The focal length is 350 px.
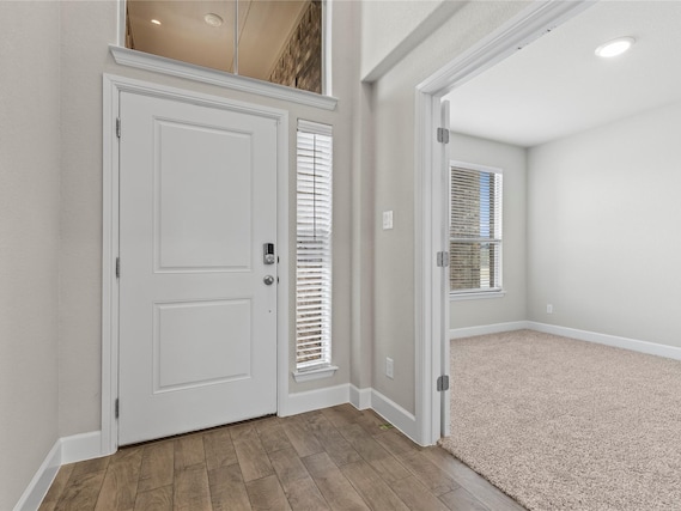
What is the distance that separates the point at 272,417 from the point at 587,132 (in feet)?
16.0

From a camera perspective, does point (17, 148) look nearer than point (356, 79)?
Yes

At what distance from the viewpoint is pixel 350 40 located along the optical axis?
8.60 ft

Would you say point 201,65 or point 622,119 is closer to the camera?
point 201,65

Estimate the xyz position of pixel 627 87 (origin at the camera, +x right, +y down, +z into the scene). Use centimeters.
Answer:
(279, -163, 327)

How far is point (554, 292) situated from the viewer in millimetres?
4696

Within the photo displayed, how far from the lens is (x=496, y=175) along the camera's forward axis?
15.8ft

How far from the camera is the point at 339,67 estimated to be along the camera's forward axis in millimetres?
2581

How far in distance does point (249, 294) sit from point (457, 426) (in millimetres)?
1563

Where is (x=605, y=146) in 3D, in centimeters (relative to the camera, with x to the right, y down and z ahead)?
(324, -133, 413)

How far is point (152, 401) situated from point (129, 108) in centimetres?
168

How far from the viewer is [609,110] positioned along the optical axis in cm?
376

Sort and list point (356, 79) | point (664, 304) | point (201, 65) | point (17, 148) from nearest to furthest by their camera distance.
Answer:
point (17, 148)
point (201, 65)
point (356, 79)
point (664, 304)

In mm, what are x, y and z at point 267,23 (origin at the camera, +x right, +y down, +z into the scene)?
(-508, -1632, 2481)

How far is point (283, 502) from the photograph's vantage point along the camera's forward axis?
1.55 metres

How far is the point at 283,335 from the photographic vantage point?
238 cm

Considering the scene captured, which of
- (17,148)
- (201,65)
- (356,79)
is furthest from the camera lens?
(356,79)

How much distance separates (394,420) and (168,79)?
2.52 m

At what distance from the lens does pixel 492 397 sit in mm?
2591

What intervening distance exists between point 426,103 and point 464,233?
2950 millimetres

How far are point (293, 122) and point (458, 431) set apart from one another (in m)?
2.27

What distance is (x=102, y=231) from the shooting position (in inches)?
77.3

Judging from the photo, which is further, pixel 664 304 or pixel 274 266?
pixel 664 304
